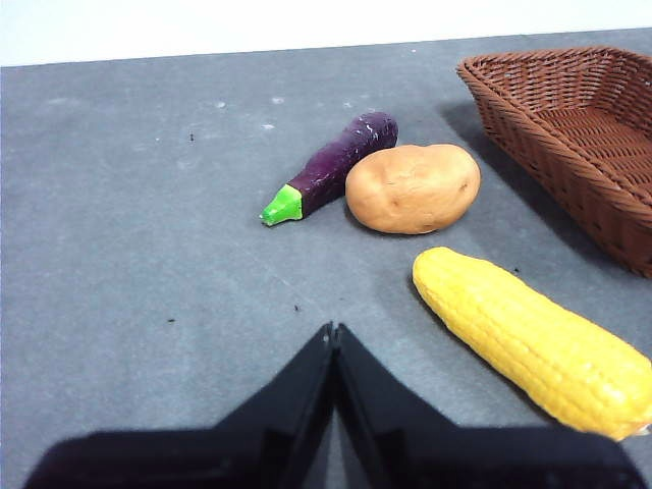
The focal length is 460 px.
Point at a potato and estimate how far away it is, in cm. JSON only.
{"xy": [409, 188], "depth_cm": 30.0}
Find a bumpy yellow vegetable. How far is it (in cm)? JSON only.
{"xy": [576, 369], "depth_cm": 19.9}
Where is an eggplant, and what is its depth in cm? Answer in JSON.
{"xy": [318, 185], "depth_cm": 34.6}
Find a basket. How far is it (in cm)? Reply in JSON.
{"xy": [568, 111], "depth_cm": 48.6}
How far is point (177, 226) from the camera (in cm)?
34.2
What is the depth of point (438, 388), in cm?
23.6
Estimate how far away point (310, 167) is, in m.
0.354
